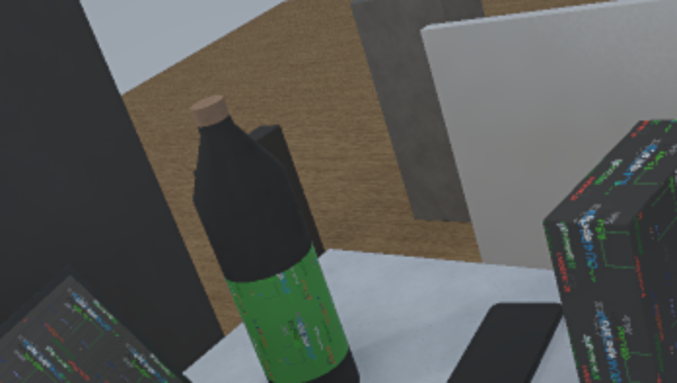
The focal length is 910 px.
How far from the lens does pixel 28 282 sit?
4.009 ft

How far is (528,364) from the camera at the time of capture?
825 millimetres

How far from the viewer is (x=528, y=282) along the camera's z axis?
0.967 meters

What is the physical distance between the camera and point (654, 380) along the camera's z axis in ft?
2.123

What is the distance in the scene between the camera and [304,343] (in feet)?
2.735
